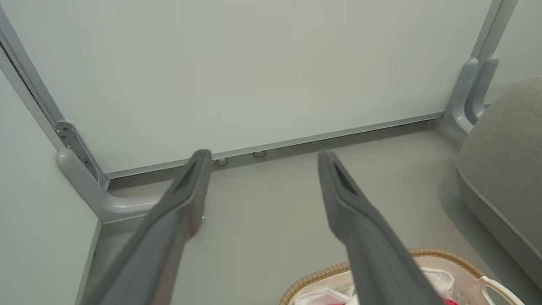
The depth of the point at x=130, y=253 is 64mm.
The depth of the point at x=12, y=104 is 333mm.
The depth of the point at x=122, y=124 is 545mm.
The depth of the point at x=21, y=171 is 335mm.
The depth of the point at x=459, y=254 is 539mm.
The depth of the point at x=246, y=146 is 670mm.
